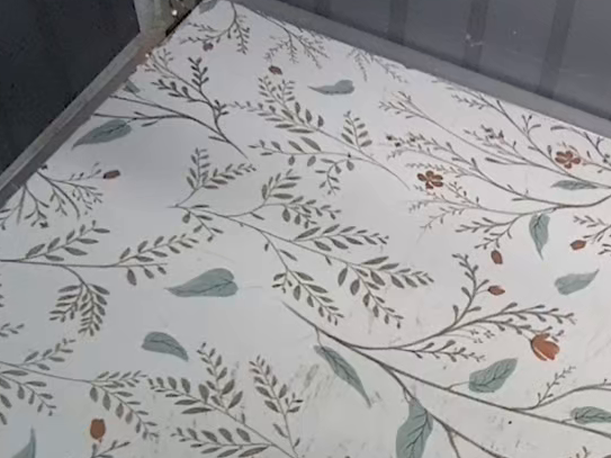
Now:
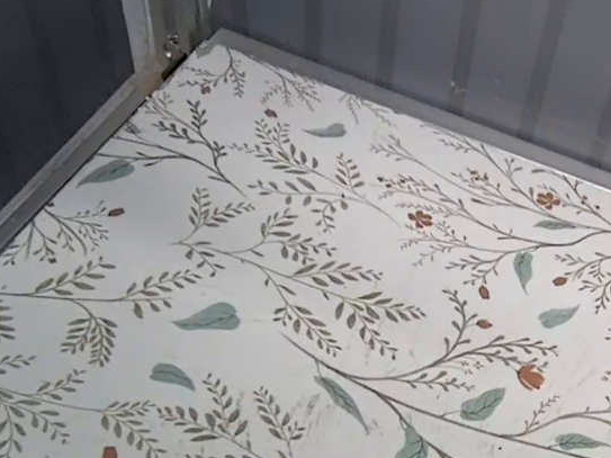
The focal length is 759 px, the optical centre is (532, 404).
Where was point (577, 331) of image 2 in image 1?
[596, 297]
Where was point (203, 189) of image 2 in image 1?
[202, 150]
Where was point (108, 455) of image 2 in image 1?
[96, 427]
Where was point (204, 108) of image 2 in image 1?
[206, 65]
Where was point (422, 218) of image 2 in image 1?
[432, 179]
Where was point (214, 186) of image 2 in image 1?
[214, 146]
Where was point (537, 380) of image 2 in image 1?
[551, 350]
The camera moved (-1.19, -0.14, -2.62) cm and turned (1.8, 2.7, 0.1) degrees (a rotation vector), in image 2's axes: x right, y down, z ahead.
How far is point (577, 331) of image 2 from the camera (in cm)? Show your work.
In image 1: (596, 297)
Lens distortion: small, but non-square pixels can throw off triangulation
Depth ≈ 46.0 cm
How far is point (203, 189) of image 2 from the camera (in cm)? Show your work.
In image 1: (202, 150)
Lens distortion: small, but non-square pixels can throw off triangulation
Depth ≈ 45.0 cm
